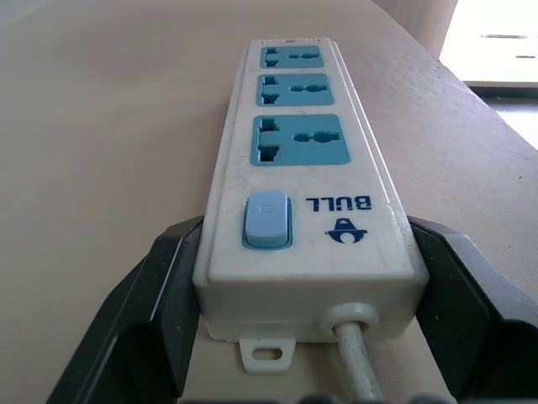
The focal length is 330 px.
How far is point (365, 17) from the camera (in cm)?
36.7
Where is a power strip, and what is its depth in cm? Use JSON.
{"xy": [308, 159], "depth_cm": 11.0}
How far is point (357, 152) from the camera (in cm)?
11.3
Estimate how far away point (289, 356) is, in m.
0.096
